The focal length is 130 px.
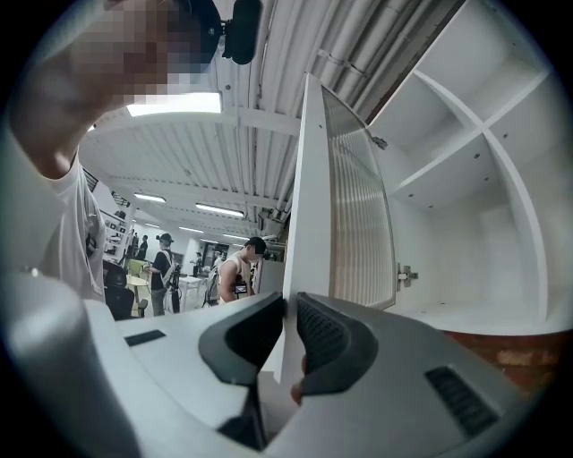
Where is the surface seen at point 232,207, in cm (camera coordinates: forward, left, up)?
(331.3, 145.4, 51.7)

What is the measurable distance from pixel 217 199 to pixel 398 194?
332.1 cm

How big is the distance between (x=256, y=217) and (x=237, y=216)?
1.895 feet

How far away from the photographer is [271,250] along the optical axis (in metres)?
3.037

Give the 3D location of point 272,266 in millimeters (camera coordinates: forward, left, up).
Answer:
(2210, 274, -653)

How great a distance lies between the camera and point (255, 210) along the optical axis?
11.735 ft

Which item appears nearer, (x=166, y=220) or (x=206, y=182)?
(x=206, y=182)

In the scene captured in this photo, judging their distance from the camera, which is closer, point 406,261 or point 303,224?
point 303,224

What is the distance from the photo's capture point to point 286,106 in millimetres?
1230

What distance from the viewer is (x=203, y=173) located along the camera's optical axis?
2.331 meters

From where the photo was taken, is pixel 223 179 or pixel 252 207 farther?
pixel 252 207

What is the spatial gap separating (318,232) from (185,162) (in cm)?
295.8

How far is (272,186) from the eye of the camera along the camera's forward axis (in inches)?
105.62

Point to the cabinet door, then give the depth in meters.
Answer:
(304, 223), 0.128 meters

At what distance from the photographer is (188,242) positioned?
3.585 meters

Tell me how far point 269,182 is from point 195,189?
72.19 inches

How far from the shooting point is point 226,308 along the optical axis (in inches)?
2.78

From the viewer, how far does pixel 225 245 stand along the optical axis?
3.842 metres
